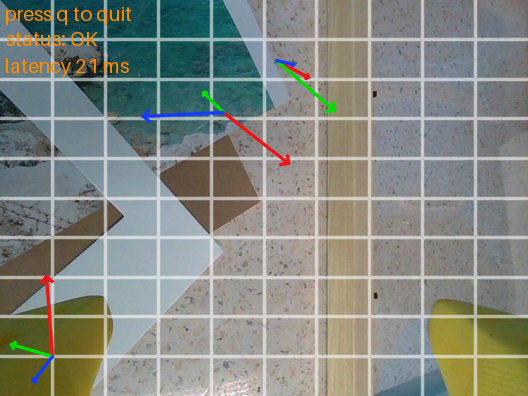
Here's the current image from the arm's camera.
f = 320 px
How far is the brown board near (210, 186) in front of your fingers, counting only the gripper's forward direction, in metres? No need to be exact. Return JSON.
{"value_m": 0.10}
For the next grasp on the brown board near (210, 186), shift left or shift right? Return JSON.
{"value": "left"}
